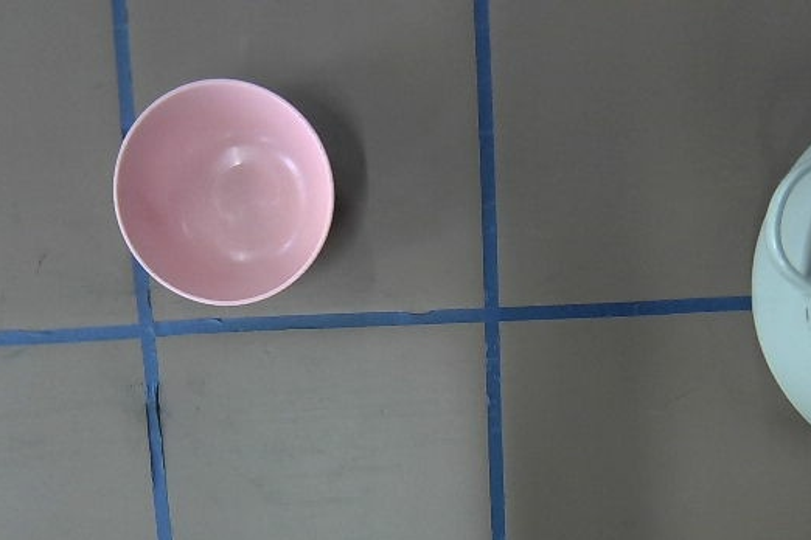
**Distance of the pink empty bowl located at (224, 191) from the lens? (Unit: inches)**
19.0 inches

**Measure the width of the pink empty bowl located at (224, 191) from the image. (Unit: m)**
0.135 metres

